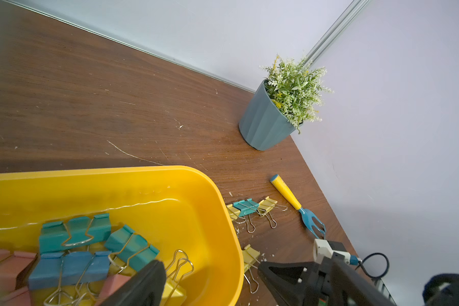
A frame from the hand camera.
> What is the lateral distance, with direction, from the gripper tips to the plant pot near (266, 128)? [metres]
0.049 metres to the right.
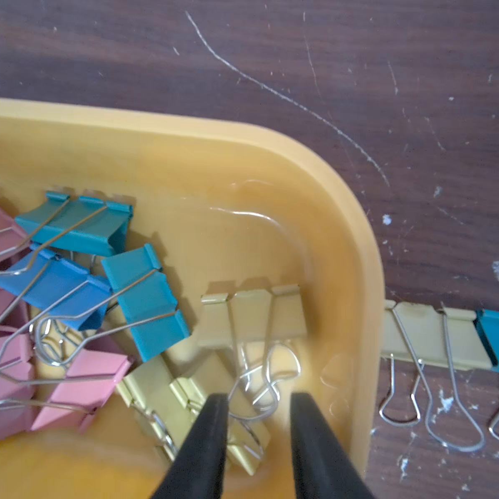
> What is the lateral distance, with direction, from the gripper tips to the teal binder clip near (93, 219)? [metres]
0.084 metres to the left.
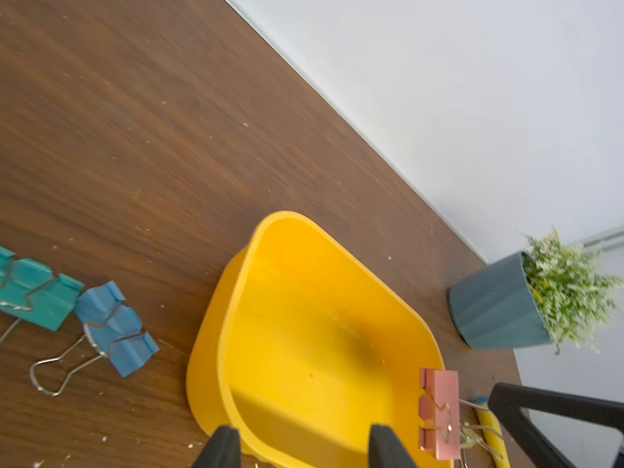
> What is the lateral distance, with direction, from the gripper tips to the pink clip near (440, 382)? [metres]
0.093 metres to the right.
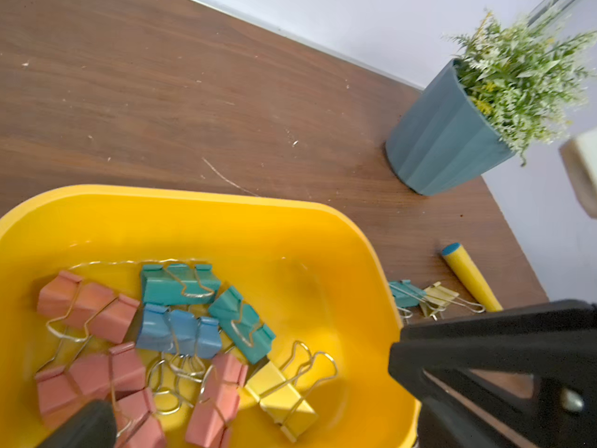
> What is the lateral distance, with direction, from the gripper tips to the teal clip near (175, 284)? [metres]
0.060 metres to the left.
